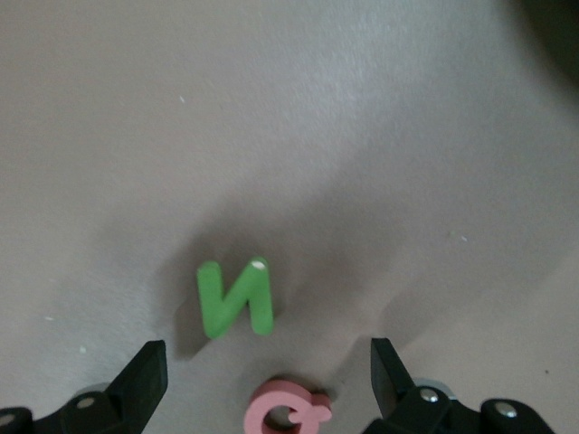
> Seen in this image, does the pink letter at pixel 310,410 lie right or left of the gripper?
right
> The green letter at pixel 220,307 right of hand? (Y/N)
N
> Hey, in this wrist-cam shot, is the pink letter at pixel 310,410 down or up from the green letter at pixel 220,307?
down
